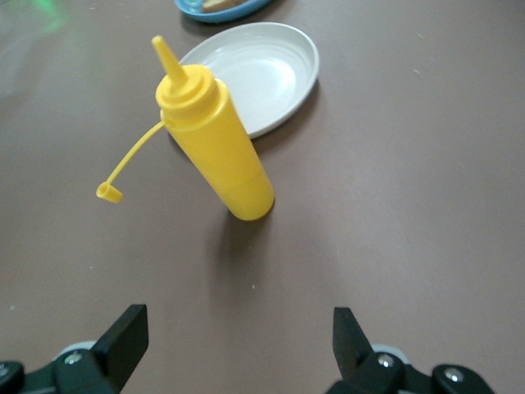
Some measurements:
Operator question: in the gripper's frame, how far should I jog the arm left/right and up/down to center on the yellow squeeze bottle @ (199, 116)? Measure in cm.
2.8 centimeters left, 10.5 centimeters up
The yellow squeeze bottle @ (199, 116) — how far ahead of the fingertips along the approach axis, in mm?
41 millimeters
